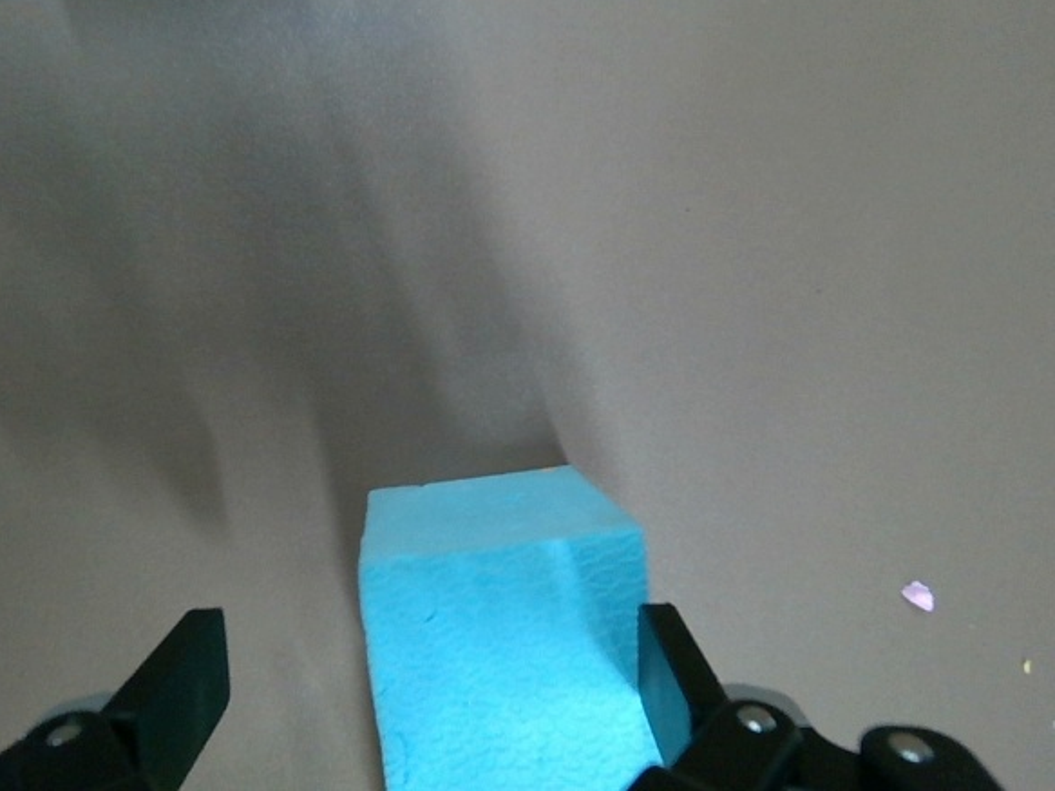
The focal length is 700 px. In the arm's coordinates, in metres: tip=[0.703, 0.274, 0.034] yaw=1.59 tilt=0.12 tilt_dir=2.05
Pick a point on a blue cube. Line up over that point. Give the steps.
Blue cube: at (503, 638)
Going straight down, the gripper lands at: (434, 614)
Offset right in the picture ≈ 0.012 m
Offset up in the picture ≈ 0.007 m (as if seen from straight overhead; perspective puts the point's pixel below the landing spot)
Picture right, in the arm's axes = (cos(yaw), sin(yaw)) = (cos(1.59), sin(1.59)) = (-0.019, 1.000)
Picture up, in the arm's axes = (-sin(yaw), cos(yaw)) = (-1.000, -0.019)
Move = offset right · picture right + offset up · picture up = 0.012 · (-0.019, 1.000) + 0.007 · (-1.000, -0.019) = (-0.007, 0.012) m
Target = tip + move = (0.703, 0.274) + (-0.007, 0.012) = (0.696, 0.286) m
Length of the move = √((-0.007)² + 0.012²) = 0.014 m
Lined up to begin with (within 0.02 m)? 0.014 < 0.02, so yes
